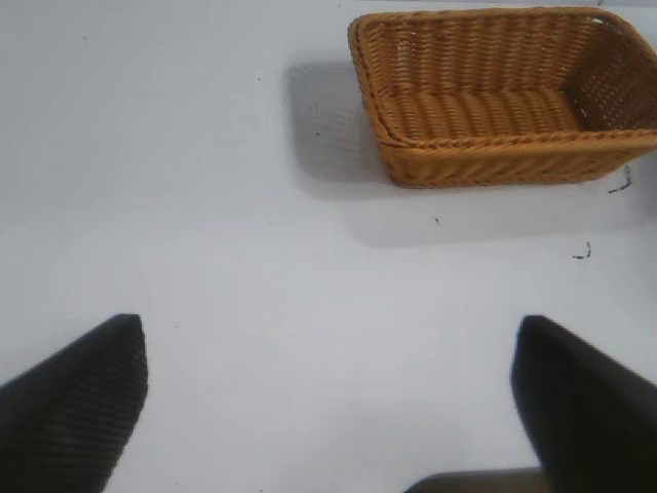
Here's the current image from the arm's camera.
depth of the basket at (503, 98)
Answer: I'd say 50.3 centimetres.
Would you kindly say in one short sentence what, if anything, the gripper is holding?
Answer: The gripper does not appear to be holding anything.
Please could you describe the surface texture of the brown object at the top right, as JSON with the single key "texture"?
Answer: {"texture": "woven wicker"}
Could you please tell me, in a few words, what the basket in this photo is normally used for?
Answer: Holding or carrying items
